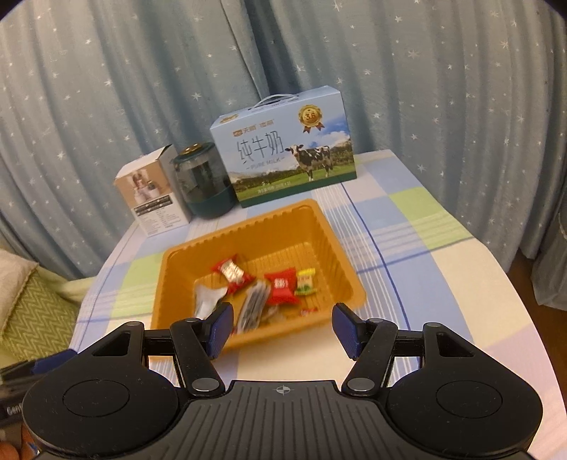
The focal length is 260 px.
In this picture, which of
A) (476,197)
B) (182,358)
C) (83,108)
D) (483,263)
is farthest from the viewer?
(476,197)

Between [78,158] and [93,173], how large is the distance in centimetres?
8.5

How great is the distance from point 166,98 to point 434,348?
2.652 feet

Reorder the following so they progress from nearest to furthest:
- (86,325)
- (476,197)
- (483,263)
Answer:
1. (483,263)
2. (86,325)
3. (476,197)

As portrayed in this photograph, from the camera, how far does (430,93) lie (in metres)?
0.58

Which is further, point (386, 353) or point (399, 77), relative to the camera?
point (399, 77)

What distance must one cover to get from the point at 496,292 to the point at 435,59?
2.106ft

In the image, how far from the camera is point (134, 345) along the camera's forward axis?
0.07 meters

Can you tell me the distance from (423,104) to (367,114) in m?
0.18

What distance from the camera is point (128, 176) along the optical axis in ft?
1.73

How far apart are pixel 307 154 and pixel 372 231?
0.22m

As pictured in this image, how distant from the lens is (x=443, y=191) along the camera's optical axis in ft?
2.59

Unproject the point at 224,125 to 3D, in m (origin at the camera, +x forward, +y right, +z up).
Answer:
(0.485, -0.117, 0.239)

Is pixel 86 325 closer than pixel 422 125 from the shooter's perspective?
Yes

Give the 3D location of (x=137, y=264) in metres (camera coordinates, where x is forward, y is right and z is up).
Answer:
(0.551, -0.338, -0.046)

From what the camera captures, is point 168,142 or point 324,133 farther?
point 168,142

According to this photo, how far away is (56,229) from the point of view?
86.4cm

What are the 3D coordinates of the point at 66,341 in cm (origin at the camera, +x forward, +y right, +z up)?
(79.0, -92.2, -41.2)

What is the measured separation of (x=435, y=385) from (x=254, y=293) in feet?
1.02

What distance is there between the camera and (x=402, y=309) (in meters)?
0.31

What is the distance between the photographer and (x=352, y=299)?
0.887 feet

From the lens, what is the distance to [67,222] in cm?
87.5

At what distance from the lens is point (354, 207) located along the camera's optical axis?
49.1 centimetres
